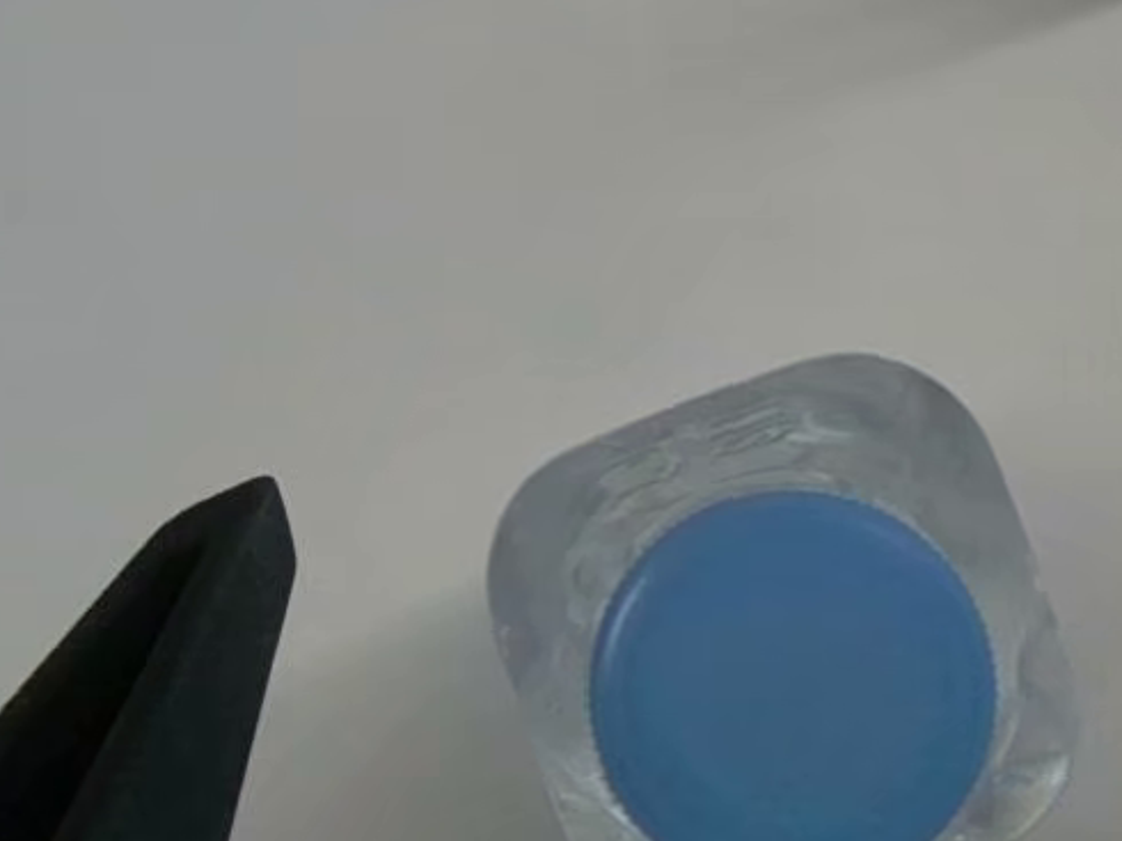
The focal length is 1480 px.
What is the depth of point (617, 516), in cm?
15.0
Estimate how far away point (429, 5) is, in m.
0.29
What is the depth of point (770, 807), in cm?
11.4
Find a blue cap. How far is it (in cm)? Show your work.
Pixel: (788, 658)
Edge pixels: (591, 693), (994, 693)
Apparent span = 994 − 591 = 403 px
Real span ≈ 3.1 cm
Distance from the camera = focal length × real span / apparent span = 1480 × 3.1 / 403 = 11.4 cm
